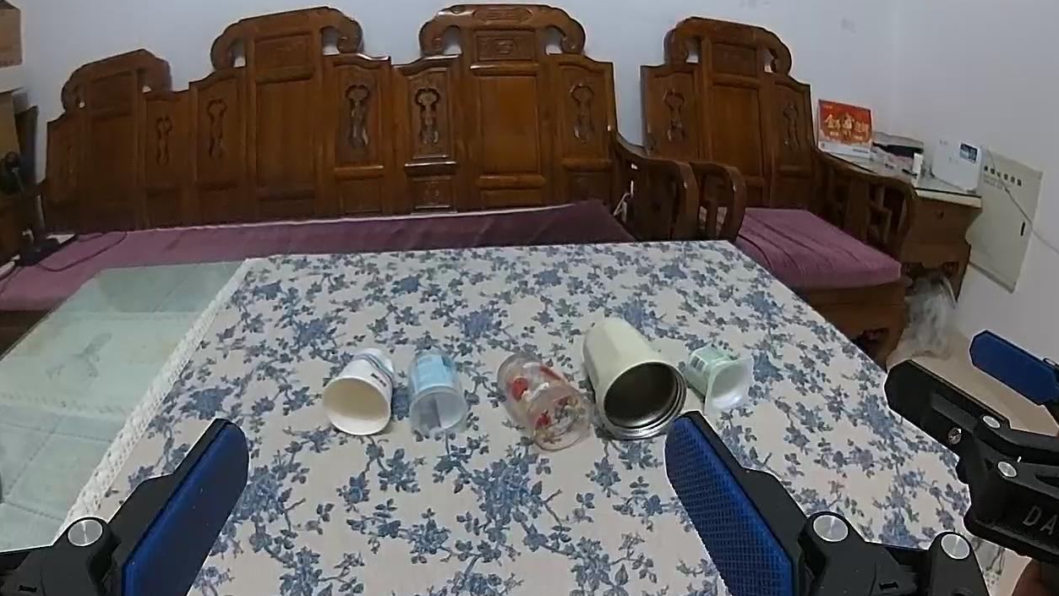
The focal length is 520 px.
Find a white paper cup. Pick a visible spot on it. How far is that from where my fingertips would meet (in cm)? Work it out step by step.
Where the fingertips would meet: pixel (457, 409), depth: about 13.1 cm
White paper cup: pixel (357, 399), depth: about 50.7 cm
Ahead = object depth - fingertip depth = 50.7 - 13.1 = 37.6 cm
Right of the fingertips: about -10.1 cm
Down from the fingertips: about 9.1 cm
Total distance = sqrt(ahead^2 + right^2 + down^2) = sqrt(37.6^2 + (-10.1)^2 + 9.1^2) = 40.0 cm
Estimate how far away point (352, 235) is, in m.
1.410
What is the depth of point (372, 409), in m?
0.509
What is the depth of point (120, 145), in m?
1.550
